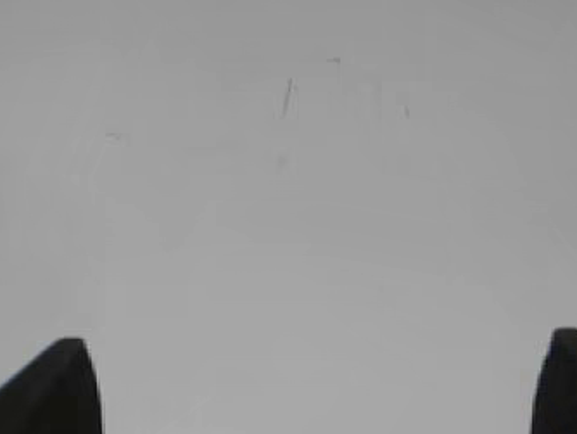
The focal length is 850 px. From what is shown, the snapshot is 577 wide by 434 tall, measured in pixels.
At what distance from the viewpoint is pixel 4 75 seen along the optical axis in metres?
0.490

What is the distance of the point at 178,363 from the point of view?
1.210ft

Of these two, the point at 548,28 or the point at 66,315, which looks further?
the point at 548,28

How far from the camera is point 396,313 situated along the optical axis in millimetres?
378

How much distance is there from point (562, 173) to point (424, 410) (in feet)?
0.496

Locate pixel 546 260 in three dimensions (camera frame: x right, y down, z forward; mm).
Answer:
(121, 20, 391)

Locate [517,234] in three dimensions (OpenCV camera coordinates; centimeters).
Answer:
(11.0, 0.8, 40.1)

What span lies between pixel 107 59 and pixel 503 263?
0.255 metres

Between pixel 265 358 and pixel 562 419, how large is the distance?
26.6cm

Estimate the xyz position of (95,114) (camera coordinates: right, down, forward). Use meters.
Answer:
(-0.104, -0.055, 0.467)

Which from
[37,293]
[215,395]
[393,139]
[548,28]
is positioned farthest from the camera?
[548,28]

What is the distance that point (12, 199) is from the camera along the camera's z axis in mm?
432

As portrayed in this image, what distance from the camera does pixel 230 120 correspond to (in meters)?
0.459

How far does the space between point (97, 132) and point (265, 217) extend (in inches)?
4.29

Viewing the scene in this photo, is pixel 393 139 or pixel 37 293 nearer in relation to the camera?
pixel 37 293

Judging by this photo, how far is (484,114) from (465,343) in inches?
5.60

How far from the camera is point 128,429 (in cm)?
35.1

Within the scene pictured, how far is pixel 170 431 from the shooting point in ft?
1.147

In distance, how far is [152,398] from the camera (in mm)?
359

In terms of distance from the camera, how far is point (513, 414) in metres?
0.345

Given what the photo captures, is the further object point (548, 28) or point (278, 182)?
point (548, 28)

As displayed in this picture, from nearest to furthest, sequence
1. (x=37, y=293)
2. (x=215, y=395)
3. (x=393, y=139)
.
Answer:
(x=215, y=395) < (x=37, y=293) < (x=393, y=139)
